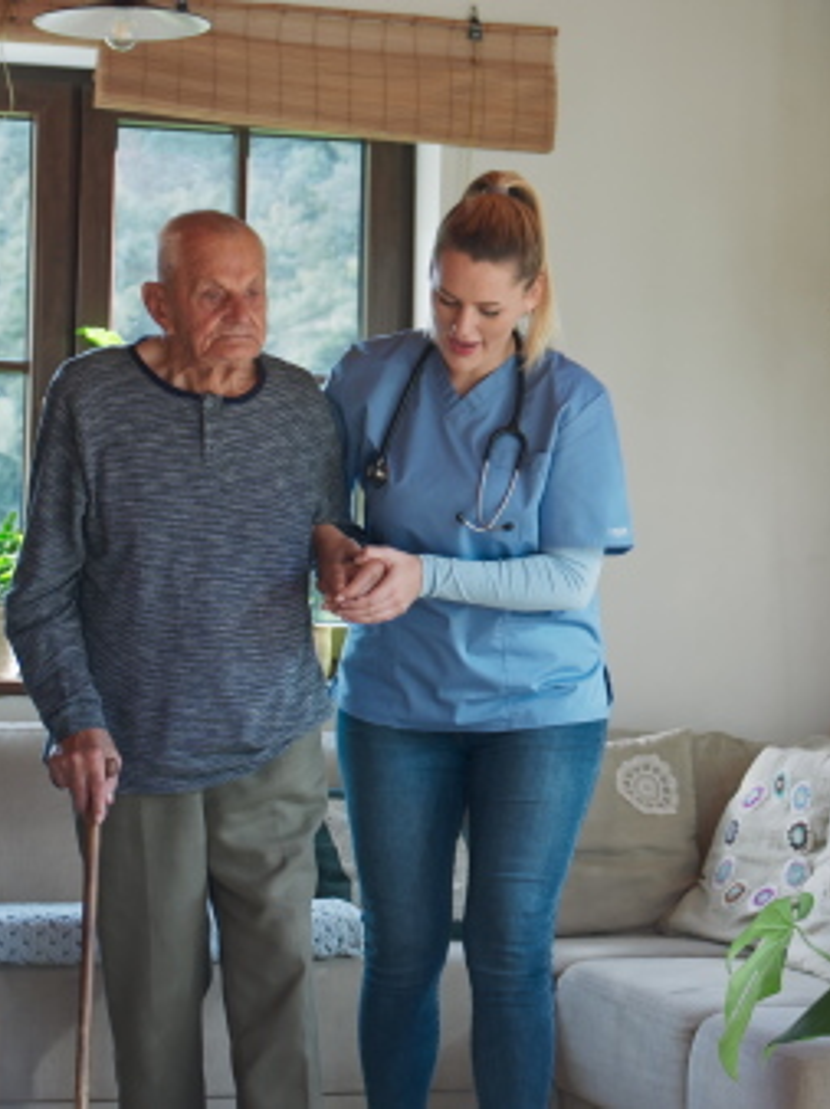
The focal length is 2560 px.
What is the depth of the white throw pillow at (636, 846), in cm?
459.8
